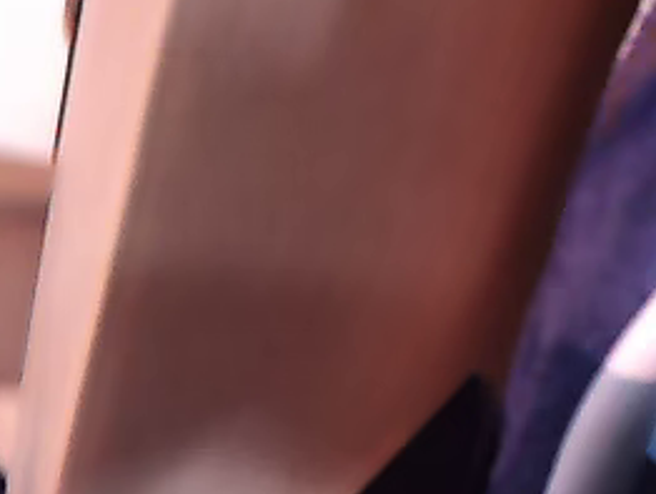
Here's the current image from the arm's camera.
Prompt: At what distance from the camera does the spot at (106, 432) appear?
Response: The depth is 14.1 cm.

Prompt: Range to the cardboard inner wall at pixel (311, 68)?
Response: Estimated at 12.0 cm.

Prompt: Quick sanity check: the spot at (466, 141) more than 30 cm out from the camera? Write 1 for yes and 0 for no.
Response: 0

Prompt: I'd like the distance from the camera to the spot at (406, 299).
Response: Looks like 13.4 cm.

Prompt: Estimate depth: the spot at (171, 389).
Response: 13.8 cm, roughly.

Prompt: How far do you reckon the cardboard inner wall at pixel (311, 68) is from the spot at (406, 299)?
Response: My estimate is 3.1 cm.

